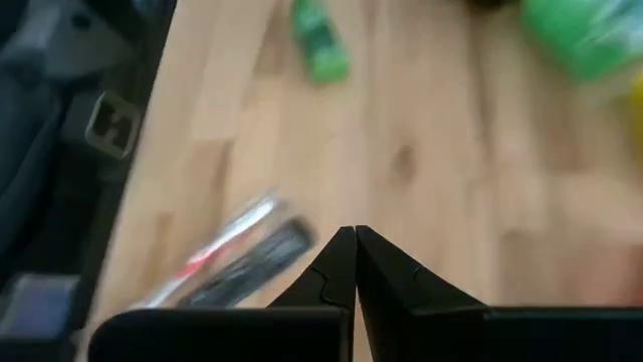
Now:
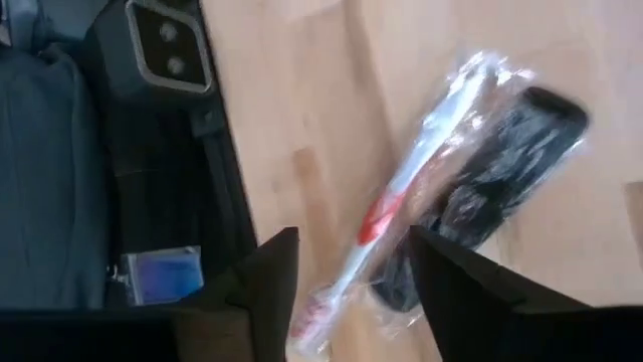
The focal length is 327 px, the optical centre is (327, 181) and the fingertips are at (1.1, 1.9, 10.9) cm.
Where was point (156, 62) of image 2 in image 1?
[100, 127]
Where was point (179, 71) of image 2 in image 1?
[111, 136]
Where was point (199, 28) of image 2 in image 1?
[137, 121]
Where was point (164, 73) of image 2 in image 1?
[101, 134]
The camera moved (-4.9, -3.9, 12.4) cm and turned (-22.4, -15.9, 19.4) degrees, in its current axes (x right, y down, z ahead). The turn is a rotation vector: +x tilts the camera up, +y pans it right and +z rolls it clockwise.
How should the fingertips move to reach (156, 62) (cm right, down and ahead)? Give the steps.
In image 1: (100, 127)
Lens distortion: small, but the point shifts too little to triangulate reliably
Estimated depth ≈ 16.6 cm
Right of the camera = (x − centre x) × depth ÷ focal length = (156 − 327) × 16.6 ÷ 327 = -8.7 cm
Down from the camera = (y − centre y) × depth ÷ focal length = (62 − 181) × 16.6 ÷ 327 = -6.0 cm
From the fingertips = (right, down, depth) − fingertips = (-8.7, -6.0, 16.6) − (1.1, 1.9, 10.9) = (-9.8, -7.9, 5.7) cm
Would the fingertips close on that exact spot? no
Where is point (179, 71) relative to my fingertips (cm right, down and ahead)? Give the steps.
In image 1: (111, 136)
Lens distortion: small
Without the rotation = (111, 136) rotated by (22.4, 15.9, -19.4) degrees = (187, 70)
Shift in x = 187 − 179 = 8 px, too small to triangulate
Estimated depth ≈ 17.8 cm
Right of the camera = (x − centre x) × depth ÷ focal length = (179 − 327) × 17.8 ÷ 327 = -8.1 cm
Down from the camera = (y − centre y) × depth ÷ focal length = (71 − 181) × 17.8 ÷ 327 = -6.0 cm
From the fingertips = (right, down, depth) − fingertips = (-8.1, -6.0, 17.8) − (1.1, 1.9, 10.9) = (-9.2, -7.9, 6.9) cm
Would the fingertips close on that exact spot? no
